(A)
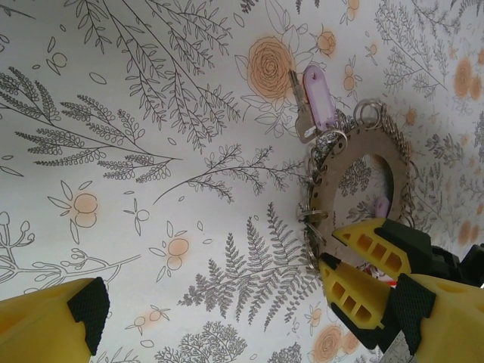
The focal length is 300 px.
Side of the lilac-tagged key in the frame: right.
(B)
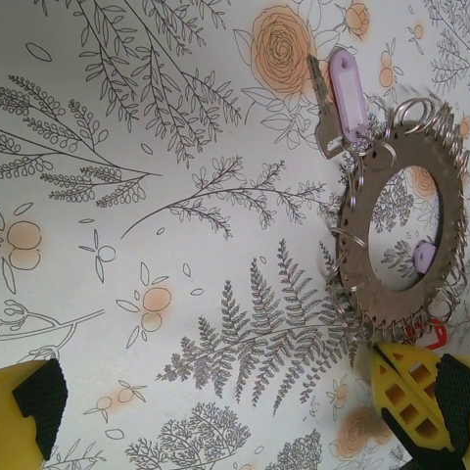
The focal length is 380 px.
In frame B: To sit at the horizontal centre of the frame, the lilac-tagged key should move left.
